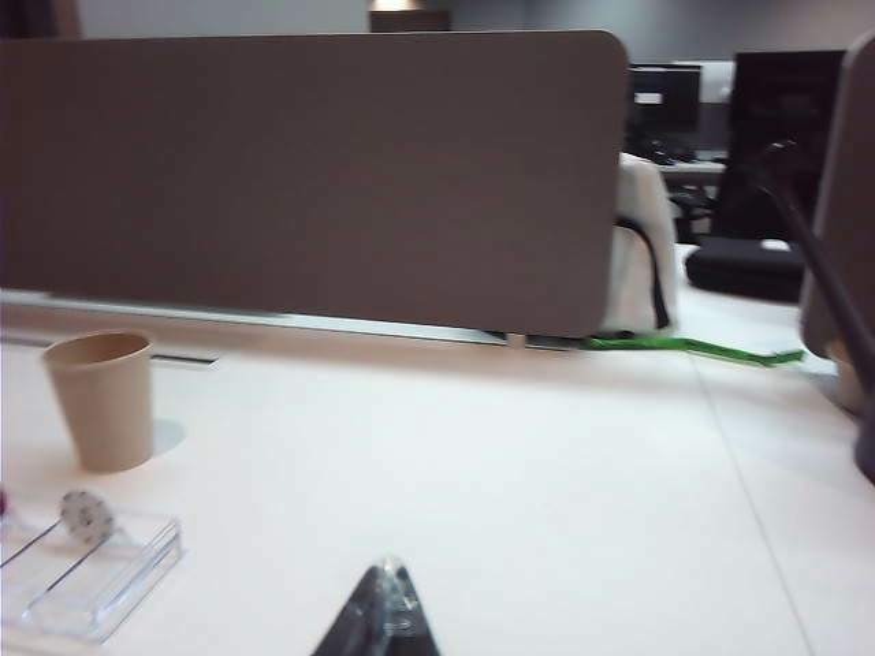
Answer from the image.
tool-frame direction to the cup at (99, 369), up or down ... down
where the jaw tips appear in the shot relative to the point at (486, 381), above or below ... below
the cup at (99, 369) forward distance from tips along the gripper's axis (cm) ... 29.3
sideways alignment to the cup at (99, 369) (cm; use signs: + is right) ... -24.2
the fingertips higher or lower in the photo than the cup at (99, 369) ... lower
